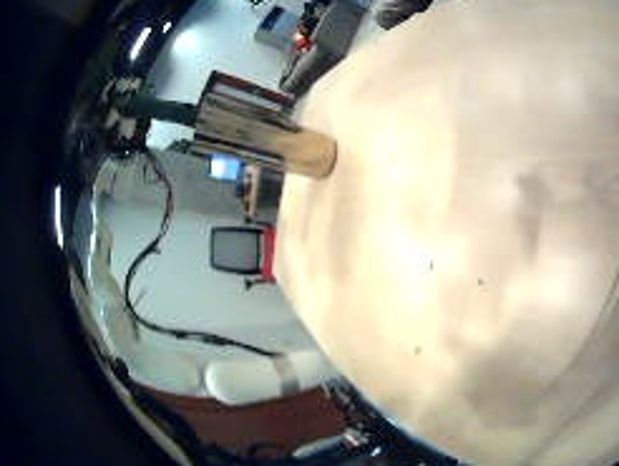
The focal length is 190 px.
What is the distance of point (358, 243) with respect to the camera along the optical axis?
30.0 cm

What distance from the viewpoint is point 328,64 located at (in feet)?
7.05

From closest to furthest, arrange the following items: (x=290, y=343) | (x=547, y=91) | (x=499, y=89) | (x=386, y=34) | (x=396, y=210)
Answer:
(x=547, y=91) → (x=499, y=89) → (x=396, y=210) → (x=386, y=34) → (x=290, y=343)

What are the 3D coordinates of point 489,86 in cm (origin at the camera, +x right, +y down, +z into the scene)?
(17.3, -15.6, 9.5)

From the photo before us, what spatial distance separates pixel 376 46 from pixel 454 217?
0.44 meters

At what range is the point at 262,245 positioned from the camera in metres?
1.90

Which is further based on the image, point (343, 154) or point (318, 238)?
point (318, 238)

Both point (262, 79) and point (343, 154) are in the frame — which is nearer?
point (343, 154)

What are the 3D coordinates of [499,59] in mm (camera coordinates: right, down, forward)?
(184, -194, 74)

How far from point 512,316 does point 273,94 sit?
14.189 feet

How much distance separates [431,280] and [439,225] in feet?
0.21

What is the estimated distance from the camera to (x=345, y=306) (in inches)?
13.04

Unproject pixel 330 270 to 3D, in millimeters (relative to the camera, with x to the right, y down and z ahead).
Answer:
(39, 74, 380)

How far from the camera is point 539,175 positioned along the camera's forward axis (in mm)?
68

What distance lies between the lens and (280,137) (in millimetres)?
337

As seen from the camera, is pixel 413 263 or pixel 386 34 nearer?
pixel 413 263

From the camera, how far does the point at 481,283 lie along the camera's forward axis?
0.12 meters

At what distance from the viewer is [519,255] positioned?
90 mm

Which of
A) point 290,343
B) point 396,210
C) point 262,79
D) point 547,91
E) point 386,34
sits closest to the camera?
point 547,91

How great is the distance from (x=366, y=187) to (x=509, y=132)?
219 mm

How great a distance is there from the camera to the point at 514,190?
91mm

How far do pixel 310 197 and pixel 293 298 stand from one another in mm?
298
